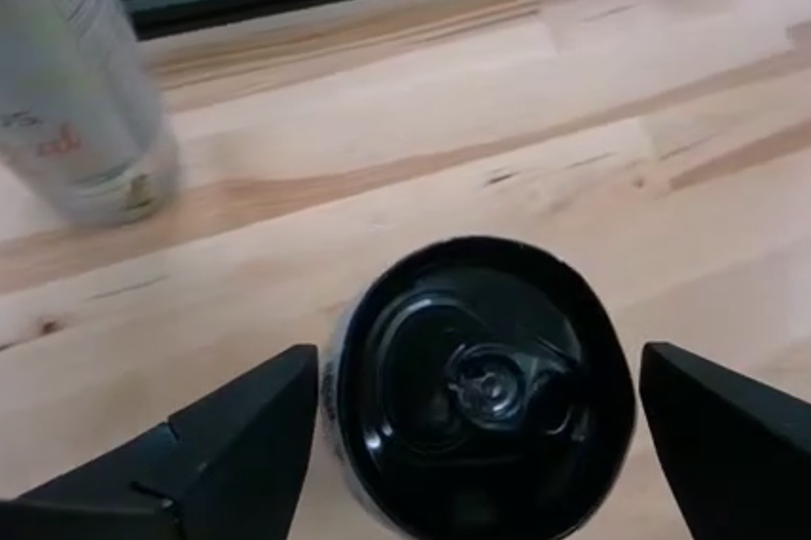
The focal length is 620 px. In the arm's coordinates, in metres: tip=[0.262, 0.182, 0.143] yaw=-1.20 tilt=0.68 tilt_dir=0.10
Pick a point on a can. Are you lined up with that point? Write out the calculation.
Can: pixel (478, 402)
Going straight down, the gripper lands at: (487, 373)
Error right in the picture: about -0.003 m
Error up in the picture: about -0.007 m
Picture right, in the arm's axes = (cos(yaw), sin(yaw)) = (cos(-1.20), sin(-1.20)) = (0.362, -0.932)
Picture up, in the arm's axes = (-sin(yaw), cos(yaw)) = (0.932, 0.362)
Move = error right * picture right + error up * picture up = -0.003 * (0.362, -0.932) + (-0.007) * (0.932, 0.362) = (-0.008, 0.000) m
New position = tip + move = (0.262, 0.182) + (-0.008, 0.000) = (0.254, 0.182) m
Distance to move = sqrt((-0.008)^2 + 0.000^2) = 0.008 m
Lined up (within 0.02 m)? 0.008 < 0.02, so yes
